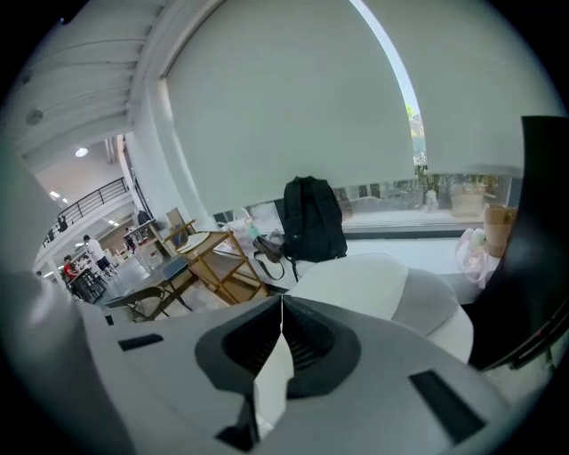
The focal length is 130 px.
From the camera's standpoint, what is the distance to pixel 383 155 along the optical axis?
481 mm

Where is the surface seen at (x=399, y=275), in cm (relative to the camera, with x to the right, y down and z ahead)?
(43.3, 17.2, 39.7)

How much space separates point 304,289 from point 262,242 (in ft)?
1.308

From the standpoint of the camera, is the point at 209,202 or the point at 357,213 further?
the point at 209,202

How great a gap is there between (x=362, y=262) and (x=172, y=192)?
5.681 ft

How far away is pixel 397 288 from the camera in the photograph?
1.278ft

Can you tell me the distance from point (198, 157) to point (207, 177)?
0.655 ft

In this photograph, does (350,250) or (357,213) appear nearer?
(350,250)

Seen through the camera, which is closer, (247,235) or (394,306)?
(394,306)

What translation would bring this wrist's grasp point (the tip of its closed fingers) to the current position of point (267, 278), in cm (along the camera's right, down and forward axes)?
(-12.9, 34.5, 95.4)

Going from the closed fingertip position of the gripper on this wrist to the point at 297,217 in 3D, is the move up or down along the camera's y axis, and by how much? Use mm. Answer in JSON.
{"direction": "up", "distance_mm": 121}

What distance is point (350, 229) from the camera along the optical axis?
82.8 centimetres

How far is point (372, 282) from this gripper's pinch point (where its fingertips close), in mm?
503

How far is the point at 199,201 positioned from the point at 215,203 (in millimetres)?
258

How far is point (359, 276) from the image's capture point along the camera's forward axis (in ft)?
1.541

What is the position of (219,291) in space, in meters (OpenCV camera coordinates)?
(-0.661, 0.625, 1.233)

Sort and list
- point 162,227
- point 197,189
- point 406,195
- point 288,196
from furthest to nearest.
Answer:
point 162,227, point 197,189, point 406,195, point 288,196

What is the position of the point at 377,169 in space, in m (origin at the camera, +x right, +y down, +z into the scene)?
(0.441, -0.287, 0.528)

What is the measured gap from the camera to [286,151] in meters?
0.674

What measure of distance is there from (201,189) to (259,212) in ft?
2.065

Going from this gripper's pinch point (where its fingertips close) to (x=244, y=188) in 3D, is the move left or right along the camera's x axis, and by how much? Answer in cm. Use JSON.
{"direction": "left", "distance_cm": 28.2}

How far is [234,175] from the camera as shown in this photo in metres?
0.916

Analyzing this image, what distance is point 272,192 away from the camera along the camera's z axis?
0.849 metres

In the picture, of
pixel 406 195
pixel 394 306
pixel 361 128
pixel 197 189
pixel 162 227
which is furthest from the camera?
pixel 162 227

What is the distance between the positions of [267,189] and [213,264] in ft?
2.328

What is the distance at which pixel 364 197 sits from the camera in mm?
1001

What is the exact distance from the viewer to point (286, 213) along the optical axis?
0.764 meters
